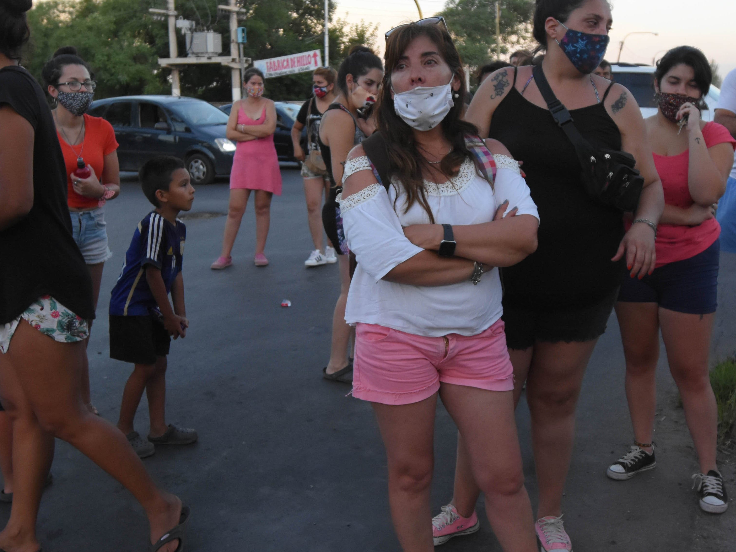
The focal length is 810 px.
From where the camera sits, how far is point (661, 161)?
3.39 m

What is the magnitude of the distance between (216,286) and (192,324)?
50.2 inches

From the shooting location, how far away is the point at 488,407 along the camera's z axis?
2464mm

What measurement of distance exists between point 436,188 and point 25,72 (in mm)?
1526

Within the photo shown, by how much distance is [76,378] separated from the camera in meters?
3.03

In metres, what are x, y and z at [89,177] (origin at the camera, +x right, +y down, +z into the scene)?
(-1.47, -0.52, 4.44)

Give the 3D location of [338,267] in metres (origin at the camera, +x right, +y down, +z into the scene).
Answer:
(-0.28, -0.08, 8.03)

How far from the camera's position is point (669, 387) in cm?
463

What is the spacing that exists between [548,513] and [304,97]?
4595 centimetres

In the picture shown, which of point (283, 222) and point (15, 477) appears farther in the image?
point (283, 222)

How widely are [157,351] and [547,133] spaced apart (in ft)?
7.51

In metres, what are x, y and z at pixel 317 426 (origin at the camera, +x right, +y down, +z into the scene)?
(-0.26, 0.80, 4.36)

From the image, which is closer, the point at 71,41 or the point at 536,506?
the point at 536,506

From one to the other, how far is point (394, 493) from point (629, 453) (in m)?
1.59

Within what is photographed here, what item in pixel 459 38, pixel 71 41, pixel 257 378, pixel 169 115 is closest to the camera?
pixel 257 378

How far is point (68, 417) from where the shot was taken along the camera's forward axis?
2.96 metres

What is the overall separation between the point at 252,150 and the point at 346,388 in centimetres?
415

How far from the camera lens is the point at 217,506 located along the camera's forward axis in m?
3.56

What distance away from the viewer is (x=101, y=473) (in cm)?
394

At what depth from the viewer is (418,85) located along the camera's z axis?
2461mm

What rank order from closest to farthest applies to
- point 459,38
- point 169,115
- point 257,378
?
point 257,378
point 169,115
point 459,38

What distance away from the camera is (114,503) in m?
3.65
